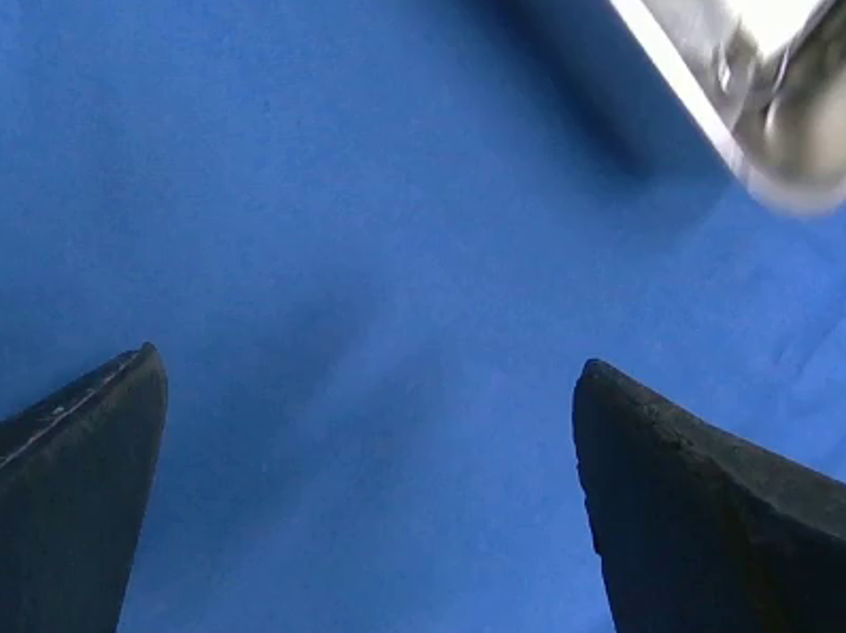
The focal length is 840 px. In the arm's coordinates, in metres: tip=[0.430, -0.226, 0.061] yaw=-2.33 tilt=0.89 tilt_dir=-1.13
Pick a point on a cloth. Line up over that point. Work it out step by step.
Cloth: at (103, 56)
Spot straight below the gripper: (294, 349)
Error right in the image ≈ -0.040 m
Error up in the image ≈ 0.061 m
Image right, in the arm's axes = (cos(yaw), sin(yaw)) = (cos(-2.33), sin(-2.33)) = (-0.688, -0.725)
Image up, in the arm's axes = (-sin(yaw), cos(yaw)) = (0.725, -0.688)
Move = error right × image right + error up × image up = -0.040 × (-0.688, -0.725) + 0.061 × (0.725, -0.688) = (0.072, -0.013) m
Target = tip + move = (0.430, -0.226) + (0.072, -0.013) = (0.502, -0.239) m
Distance to move = √(0.072² + (-0.013)²) = 0.073 m
Lined up to begin with (within 0.02 m)? 0.073 ≥ 0.02, so no
